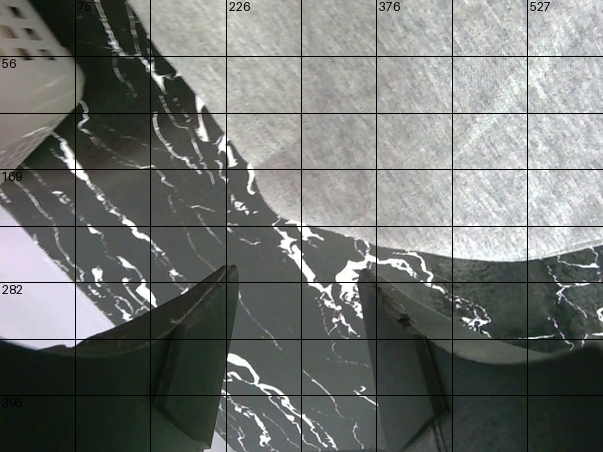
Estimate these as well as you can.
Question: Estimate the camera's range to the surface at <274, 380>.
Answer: 28.6 centimeters.

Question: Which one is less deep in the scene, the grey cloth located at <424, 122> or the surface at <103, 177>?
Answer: The grey cloth located at <424, 122>.

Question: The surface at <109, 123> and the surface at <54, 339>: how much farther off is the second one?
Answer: 15.9 centimeters.

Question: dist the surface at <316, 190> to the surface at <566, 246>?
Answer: 11.5 centimeters.

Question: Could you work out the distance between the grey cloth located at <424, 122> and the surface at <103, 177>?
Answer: 20.1 centimeters.

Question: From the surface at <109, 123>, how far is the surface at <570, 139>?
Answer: 23.0 centimeters.

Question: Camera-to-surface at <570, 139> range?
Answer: 13.7 centimeters.

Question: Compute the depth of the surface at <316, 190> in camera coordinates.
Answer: 18.7 centimeters.

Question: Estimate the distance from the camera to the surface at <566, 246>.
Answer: 15.7 centimeters.

